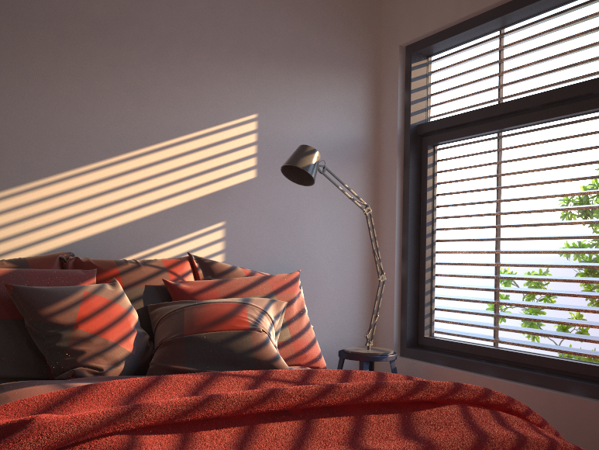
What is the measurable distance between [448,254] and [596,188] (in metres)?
1.05

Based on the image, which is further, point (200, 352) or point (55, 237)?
point (55, 237)

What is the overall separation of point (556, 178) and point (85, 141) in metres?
2.41

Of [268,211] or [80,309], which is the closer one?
[80,309]

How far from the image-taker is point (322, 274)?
4.28 m

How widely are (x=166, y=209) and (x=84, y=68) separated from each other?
0.86m

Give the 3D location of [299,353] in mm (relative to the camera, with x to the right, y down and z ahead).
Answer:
(0, 604, 3210)

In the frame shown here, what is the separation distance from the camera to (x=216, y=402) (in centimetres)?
177

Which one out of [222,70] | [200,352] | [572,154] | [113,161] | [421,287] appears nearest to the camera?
[200,352]

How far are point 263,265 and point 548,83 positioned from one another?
71.5 inches

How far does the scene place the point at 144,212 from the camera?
3.74 meters

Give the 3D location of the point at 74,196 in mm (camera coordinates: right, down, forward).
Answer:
(-1182, -149, 3556)

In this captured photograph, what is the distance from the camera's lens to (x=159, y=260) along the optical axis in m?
3.54

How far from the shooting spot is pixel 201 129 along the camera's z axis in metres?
3.92

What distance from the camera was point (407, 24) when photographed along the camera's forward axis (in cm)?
432

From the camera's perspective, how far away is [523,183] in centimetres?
368

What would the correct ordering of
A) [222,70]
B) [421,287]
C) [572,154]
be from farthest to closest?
[421,287]
[222,70]
[572,154]

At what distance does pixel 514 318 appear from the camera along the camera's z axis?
3.68 m

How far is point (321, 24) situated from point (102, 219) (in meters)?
1.83

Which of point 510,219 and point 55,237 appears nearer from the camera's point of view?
point 55,237

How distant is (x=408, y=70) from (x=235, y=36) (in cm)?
110

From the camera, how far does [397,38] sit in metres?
4.39

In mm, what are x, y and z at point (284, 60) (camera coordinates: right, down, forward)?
(-91, -990, 4200)
